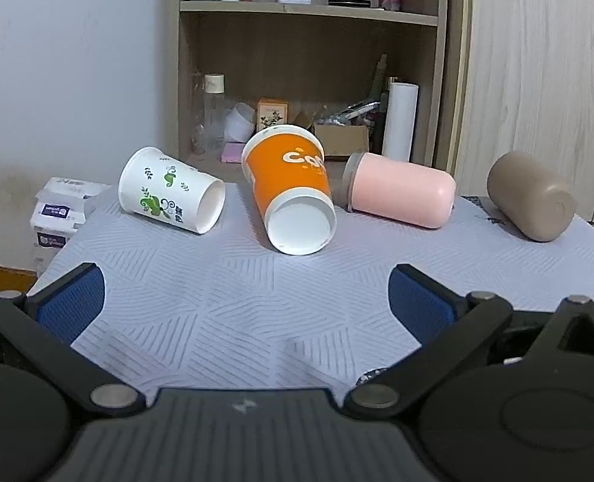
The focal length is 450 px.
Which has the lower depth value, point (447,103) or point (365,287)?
Point (365,287).
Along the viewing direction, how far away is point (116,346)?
About 262 mm.
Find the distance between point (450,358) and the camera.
About 76 mm.
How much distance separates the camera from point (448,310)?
About 113 mm.
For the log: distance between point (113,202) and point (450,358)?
About 451 mm.
